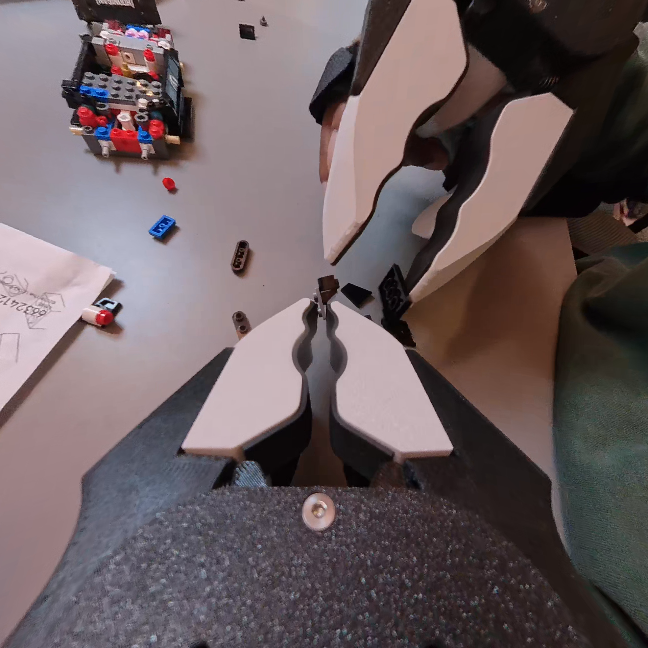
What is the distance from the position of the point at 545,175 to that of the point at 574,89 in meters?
0.030

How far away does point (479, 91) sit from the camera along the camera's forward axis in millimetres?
117

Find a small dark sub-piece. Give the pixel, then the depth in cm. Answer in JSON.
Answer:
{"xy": [326, 289], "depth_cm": 13.4}

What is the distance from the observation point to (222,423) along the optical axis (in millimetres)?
69

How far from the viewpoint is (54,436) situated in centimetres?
12.1

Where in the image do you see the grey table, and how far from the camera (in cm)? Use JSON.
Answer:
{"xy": [273, 140], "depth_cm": 23.3}

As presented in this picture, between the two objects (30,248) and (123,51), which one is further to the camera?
(123,51)

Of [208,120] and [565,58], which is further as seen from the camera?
[208,120]

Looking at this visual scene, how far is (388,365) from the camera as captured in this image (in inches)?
3.43

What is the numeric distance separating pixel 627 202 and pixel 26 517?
112.6cm

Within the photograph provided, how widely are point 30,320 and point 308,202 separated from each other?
18.0cm

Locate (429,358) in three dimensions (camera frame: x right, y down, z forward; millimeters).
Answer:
(68, 22, 177)

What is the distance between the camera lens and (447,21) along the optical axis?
90 millimetres

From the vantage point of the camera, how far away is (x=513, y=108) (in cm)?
10.0

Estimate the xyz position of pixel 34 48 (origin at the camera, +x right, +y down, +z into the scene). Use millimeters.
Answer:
(-233, -221, 218)

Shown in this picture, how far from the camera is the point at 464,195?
109mm

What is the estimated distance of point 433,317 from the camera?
190 millimetres

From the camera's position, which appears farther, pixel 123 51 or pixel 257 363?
pixel 123 51

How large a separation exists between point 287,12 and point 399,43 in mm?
385
